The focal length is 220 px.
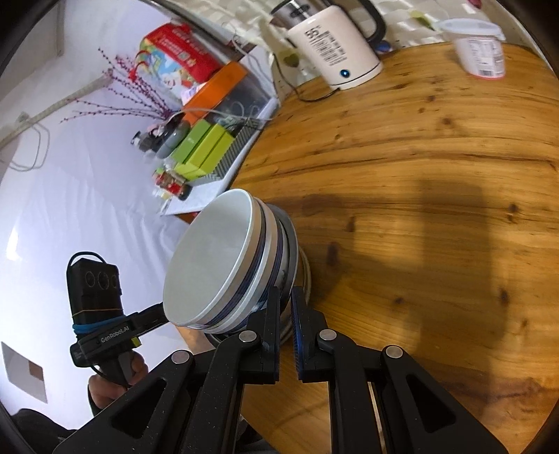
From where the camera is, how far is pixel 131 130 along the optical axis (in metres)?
0.876

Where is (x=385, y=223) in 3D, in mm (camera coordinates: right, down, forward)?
(105, -13, 193)

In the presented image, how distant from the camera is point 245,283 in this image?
4.91 inches

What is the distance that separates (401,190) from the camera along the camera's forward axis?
0.638 ft

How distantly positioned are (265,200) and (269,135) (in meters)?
0.233

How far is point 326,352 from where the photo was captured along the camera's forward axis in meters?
0.069

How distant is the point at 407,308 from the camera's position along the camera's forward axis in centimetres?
14.4

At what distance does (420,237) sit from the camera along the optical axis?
0.161 metres

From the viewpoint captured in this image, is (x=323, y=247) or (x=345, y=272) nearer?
(x=345, y=272)

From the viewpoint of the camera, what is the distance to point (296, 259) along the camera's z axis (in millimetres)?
148

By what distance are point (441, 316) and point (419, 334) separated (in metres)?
0.022

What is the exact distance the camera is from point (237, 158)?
58.4 centimetres

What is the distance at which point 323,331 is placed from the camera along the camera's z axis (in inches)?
3.00

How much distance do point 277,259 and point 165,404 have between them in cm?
10.8

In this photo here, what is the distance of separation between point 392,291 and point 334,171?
0.590 feet

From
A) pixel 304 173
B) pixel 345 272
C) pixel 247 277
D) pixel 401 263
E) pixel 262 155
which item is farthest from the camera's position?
pixel 262 155

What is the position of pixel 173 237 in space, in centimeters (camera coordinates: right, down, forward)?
(-61.3, 0.3, 114.6)

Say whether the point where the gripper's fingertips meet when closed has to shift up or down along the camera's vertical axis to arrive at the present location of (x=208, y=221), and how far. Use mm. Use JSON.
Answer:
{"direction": "up", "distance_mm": 51}

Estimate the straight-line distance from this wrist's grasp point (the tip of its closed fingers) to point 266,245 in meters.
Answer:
0.033

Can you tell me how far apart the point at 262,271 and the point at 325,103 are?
0.418 metres

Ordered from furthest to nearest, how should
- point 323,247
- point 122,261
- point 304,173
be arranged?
point 122,261
point 304,173
point 323,247

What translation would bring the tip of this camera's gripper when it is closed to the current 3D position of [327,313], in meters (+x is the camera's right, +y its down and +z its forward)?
(0.046, 0.037, 0.064)

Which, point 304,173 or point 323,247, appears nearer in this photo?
point 323,247

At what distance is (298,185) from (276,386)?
26.9 centimetres

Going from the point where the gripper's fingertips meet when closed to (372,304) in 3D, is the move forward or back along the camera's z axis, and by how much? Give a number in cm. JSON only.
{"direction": "forward", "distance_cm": 3.8}

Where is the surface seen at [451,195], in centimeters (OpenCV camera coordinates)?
(16.3, -3.9, 15.1)

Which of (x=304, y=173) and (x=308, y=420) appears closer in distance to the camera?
(x=308, y=420)
